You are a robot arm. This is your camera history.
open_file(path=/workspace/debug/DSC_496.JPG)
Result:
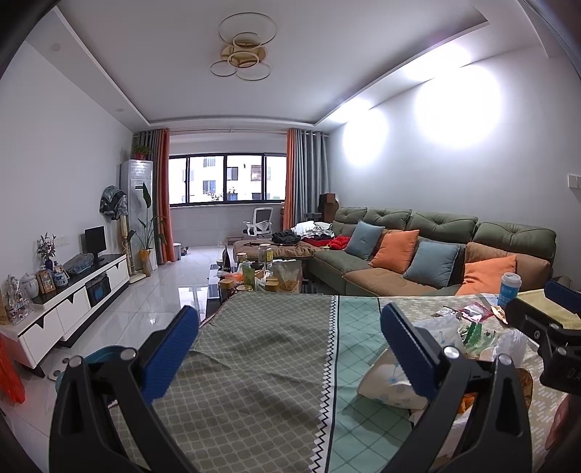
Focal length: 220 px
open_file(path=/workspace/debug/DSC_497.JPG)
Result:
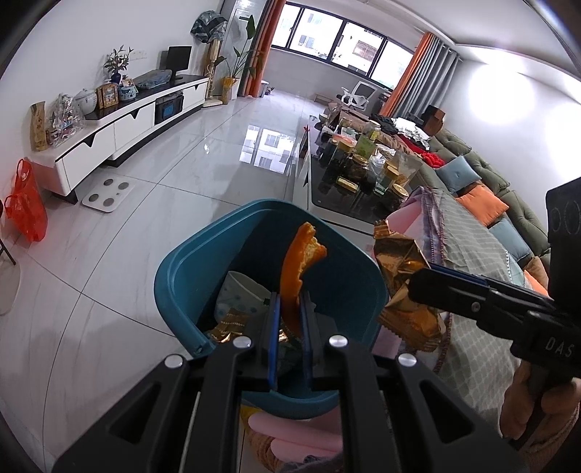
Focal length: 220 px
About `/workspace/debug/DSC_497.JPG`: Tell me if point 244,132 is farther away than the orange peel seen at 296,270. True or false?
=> True
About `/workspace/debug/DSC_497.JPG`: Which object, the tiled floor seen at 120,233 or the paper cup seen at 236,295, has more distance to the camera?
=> Farther: the tiled floor
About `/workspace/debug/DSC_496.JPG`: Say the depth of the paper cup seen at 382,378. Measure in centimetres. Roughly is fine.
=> The paper cup seen at 382,378 sits about 18 centimeters away.
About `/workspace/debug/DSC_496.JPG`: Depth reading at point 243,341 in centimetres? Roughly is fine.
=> Close to 30 centimeters.
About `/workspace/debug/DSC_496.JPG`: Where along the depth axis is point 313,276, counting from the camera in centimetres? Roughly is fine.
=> I'd estimate 241 centimeters.
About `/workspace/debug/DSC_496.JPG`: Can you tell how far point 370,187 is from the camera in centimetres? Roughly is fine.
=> I'd say 280 centimeters.
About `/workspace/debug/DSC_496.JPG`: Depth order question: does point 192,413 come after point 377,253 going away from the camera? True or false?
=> False
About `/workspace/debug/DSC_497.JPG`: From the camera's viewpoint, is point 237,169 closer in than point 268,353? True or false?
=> False
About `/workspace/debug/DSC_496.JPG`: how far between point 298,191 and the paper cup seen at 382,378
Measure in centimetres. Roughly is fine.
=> That's roughly 369 centimeters.
